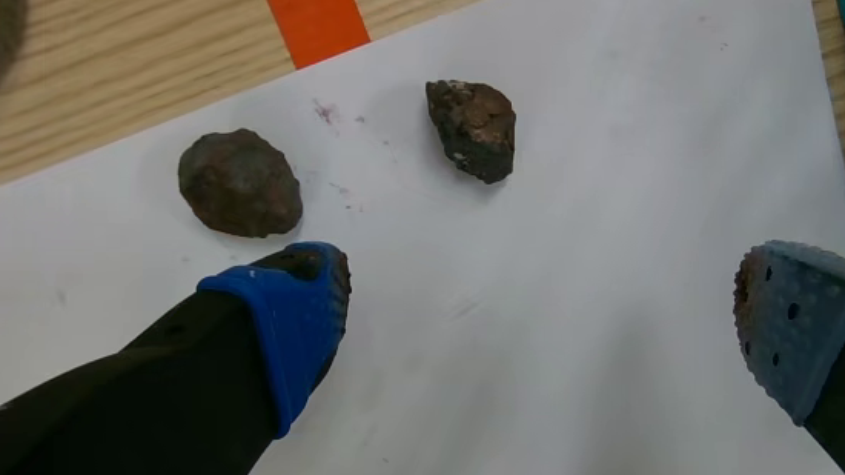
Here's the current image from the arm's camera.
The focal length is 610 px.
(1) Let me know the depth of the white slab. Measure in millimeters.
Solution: 184 mm
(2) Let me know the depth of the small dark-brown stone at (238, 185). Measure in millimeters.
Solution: 137 mm
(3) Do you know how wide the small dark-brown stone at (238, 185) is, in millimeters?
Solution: 25 mm
